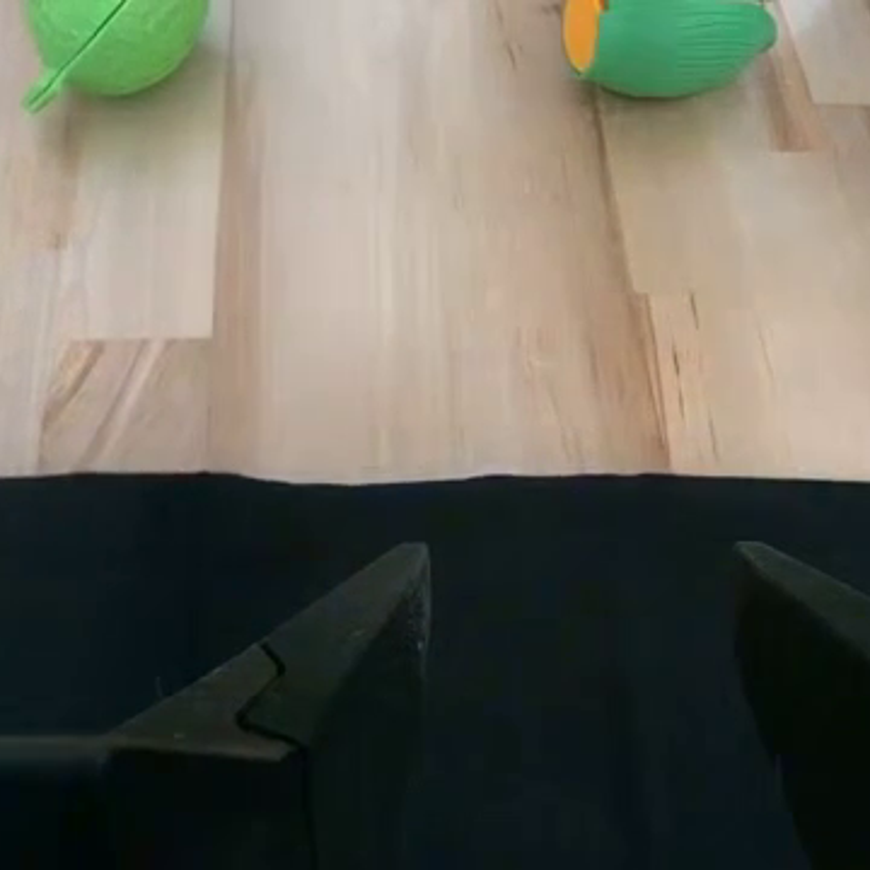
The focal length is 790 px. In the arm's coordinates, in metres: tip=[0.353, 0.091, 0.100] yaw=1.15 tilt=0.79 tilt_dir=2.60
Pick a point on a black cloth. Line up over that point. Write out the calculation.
Black cloth: at (3, 605)
Spot straight below the gripper: (512, 678)
Gap right in the image ≈ -0.122 m
Gap up in the image ≈ 0.013 m
Image right, in the arm's axes = (cos(yaw), sin(yaw)) = (cos(1.15), sin(1.15)) = (0.408, 0.913)
Image up, in the arm's axes = (-sin(yaw), cos(yaw)) = (-0.913, 0.408)
Move = gap right * image right + gap up * image up = -0.122 * (0.408, 0.913) + 0.013 * (-0.913, 0.408) = (-0.062, -0.106) m
Target = tip + move = (0.353, 0.091) + (-0.062, -0.106) = (0.291, -0.015) m
Length of the move = sqrt((-0.062)^2 + (-0.106)^2) = 0.123 m
Lined up already (within 0.02 m)? 0.123 >= 0.02, so no
